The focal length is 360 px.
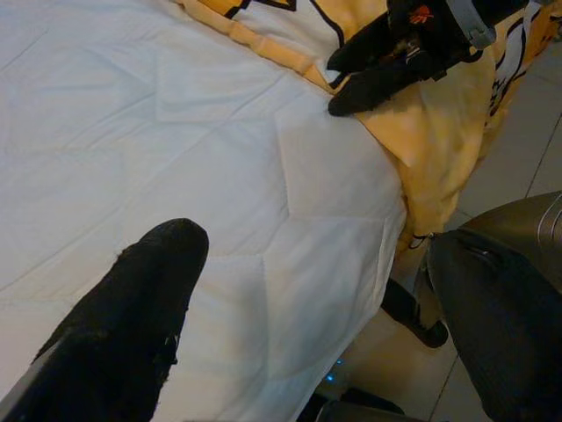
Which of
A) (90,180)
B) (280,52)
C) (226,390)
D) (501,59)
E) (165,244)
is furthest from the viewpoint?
(501,59)

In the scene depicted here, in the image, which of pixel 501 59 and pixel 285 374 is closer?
pixel 285 374

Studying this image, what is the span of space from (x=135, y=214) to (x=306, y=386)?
0.559 ft

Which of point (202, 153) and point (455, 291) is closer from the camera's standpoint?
point (455, 291)

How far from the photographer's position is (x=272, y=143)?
0.277 m

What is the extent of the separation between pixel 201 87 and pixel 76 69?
0.360 ft

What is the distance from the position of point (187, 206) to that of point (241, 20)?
0.175 m

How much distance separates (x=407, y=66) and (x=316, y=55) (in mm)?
98

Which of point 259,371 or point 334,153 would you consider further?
point 334,153

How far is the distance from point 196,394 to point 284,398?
2.34 inches

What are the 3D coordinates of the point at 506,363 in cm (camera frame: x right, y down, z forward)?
(4.2, 2.8, 6.8)

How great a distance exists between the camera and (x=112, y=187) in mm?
261

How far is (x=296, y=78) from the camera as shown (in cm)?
29.6

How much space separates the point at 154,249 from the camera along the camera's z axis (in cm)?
8.0

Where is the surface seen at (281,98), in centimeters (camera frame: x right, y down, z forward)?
(-0.3, -9.2, 29.0)

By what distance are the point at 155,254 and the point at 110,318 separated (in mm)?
20

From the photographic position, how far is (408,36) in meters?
0.225

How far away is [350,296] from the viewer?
0.913 ft

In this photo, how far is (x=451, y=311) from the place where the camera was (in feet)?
0.285

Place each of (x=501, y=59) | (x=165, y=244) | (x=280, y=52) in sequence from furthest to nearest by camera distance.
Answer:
1. (x=501, y=59)
2. (x=280, y=52)
3. (x=165, y=244)

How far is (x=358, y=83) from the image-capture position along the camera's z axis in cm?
26.0

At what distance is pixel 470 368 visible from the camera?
0.078 metres

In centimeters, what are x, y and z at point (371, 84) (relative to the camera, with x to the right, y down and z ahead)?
(6.1, -9.1, 25.4)
